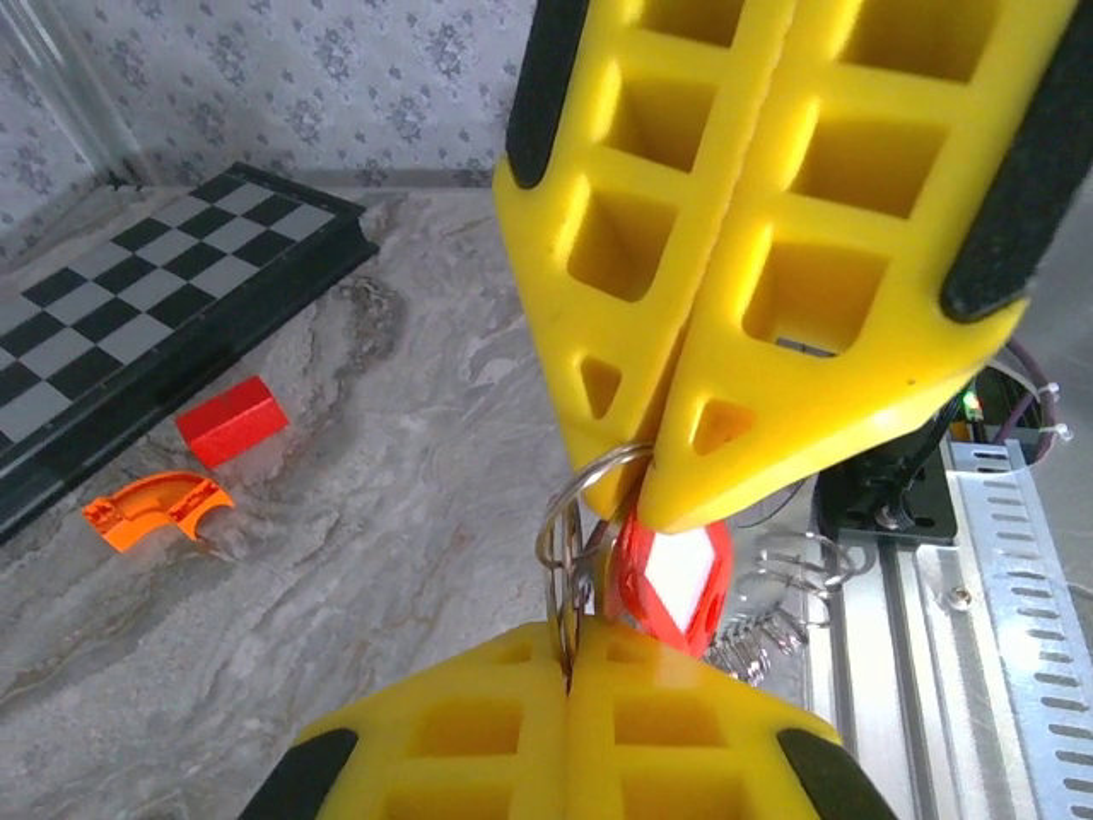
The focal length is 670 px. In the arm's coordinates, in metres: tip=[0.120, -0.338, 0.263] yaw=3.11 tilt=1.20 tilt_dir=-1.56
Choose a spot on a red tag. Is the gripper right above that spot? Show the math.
Red tag: at (670, 583)
Spot straight below the gripper: (564, 663)
Error right in the picture: about 0.015 m
Error up in the picture: about 0.006 m
Picture right, in the arm's axes = (cos(yaw), sin(yaw)) = (cos(3.11), sin(3.11)) = (-1.000, 0.032)
Picture up, in the arm's axes = (-sin(yaw), cos(yaw)) = (-0.032, -1.000)
Move = error right * picture right + error up * picture up = 0.015 * (-1.000, 0.032) + 0.006 * (-0.032, -1.000) = (-0.015, -0.006) m
New position = tip + move = (0.120, -0.338) + (-0.015, -0.006) = (0.105, -0.344) m
Distance to move = sqrt((-0.015)^2 + (-0.006)^2) = 0.016 m
Lined up (within 0.02 m)? 0.016 < 0.02, so yes
